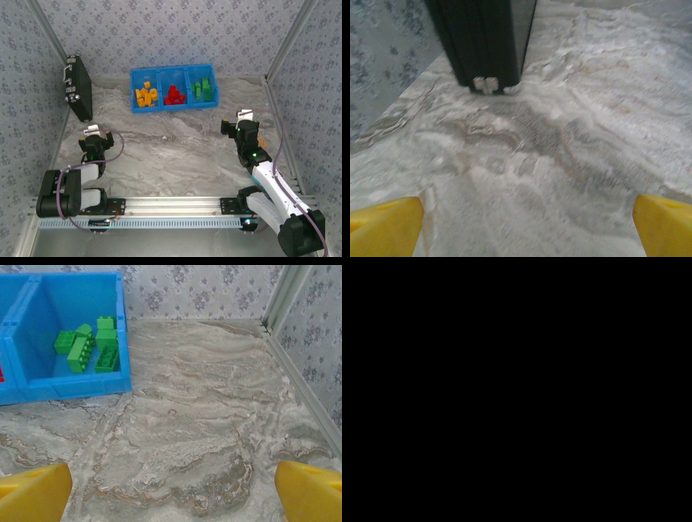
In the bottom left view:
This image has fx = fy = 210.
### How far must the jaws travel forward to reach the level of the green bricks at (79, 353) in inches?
11.4

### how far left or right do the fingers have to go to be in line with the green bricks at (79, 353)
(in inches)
left: 6.3

